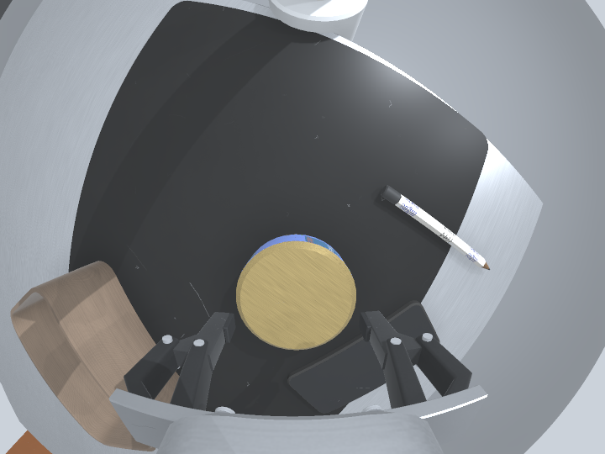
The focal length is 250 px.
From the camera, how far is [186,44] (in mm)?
166

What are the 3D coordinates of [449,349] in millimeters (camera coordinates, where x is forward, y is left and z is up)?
(214, -160, -133)

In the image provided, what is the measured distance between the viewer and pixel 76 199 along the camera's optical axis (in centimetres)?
18.3

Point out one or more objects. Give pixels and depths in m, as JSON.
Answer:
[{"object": "bin", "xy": [95, 340], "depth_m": 0.135}, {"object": "phone", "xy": [354, 364], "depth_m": 0.201}, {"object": "pencil", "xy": [433, 225], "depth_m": 0.184}, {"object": "can", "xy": [296, 292], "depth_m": 0.162}]

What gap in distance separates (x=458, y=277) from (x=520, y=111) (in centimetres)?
131.7

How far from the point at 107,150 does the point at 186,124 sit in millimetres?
91

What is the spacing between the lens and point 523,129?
0.838m

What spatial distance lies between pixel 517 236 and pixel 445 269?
105 mm

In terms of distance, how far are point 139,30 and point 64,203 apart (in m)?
0.202

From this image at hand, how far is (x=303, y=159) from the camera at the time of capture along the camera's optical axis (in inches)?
7.26

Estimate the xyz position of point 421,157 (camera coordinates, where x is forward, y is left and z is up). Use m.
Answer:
(0.186, -0.099, 0.058)

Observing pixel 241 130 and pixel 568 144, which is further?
pixel 568 144

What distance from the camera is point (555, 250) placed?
0.934 metres

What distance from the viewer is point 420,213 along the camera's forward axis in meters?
0.182

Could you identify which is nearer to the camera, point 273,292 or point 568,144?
point 273,292

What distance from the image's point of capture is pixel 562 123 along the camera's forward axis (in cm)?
82.8

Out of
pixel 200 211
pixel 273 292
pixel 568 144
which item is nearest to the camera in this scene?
pixel 273 292

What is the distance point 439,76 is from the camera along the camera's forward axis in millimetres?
805
